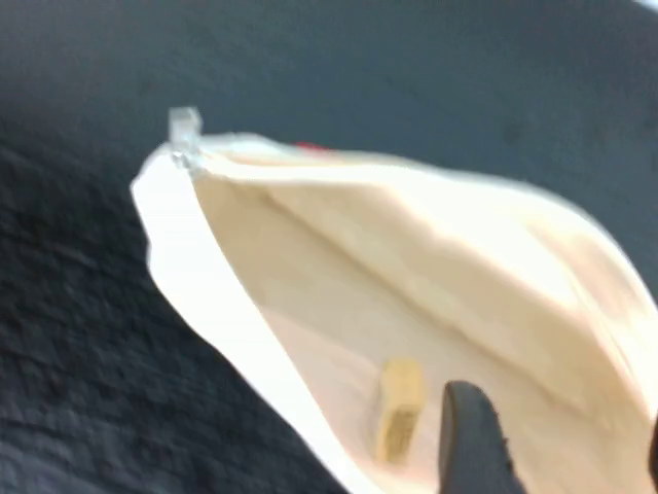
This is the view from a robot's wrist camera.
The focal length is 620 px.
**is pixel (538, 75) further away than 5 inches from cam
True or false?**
True.

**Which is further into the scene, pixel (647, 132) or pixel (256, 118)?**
Pixel (647, 132).

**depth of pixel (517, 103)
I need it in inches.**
10.7 inches.

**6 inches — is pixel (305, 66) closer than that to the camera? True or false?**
False.

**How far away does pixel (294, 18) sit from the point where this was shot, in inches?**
10.1 inches.

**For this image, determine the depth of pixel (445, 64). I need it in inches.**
10.6 inches.

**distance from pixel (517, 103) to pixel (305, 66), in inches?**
3.7 inches.

